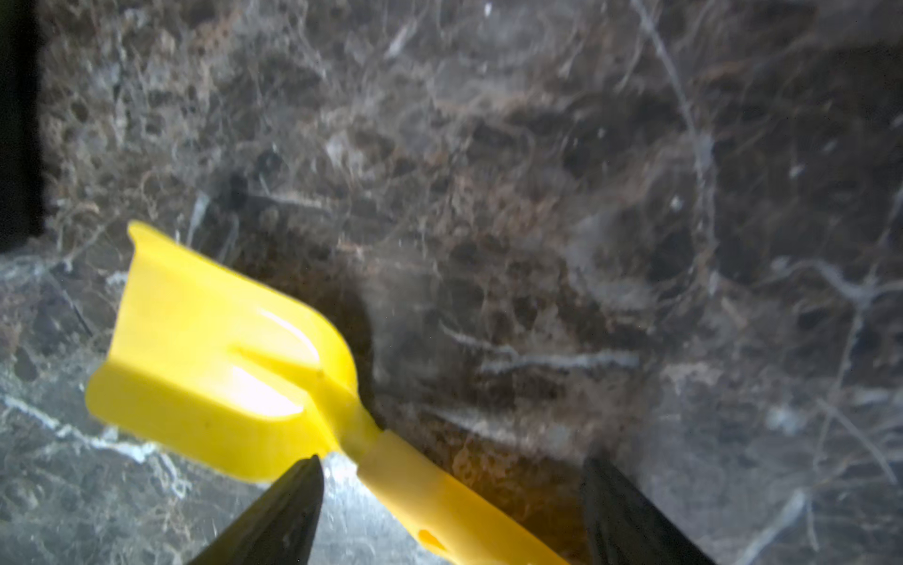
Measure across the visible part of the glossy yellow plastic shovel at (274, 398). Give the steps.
Real span: about 15.2 cm
Opposite edges: (117, 319), (511, 519)
Apparent span = sqrt((511 - 117)^2 + (519 - 319)^2) = 442 px
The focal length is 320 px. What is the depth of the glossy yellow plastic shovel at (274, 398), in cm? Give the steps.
Distance from the camera = focal length * real span / apparent span = 320 * 15.2 / 442 = 11.0 cm
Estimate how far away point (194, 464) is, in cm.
13.9
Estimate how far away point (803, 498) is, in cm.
8.9
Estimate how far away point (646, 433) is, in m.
0.10
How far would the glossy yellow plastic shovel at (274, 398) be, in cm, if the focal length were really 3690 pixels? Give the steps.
Distance from the camera = focal length * real span / apparent span = 3690 * 15.2 / 442 = 126.9 cm
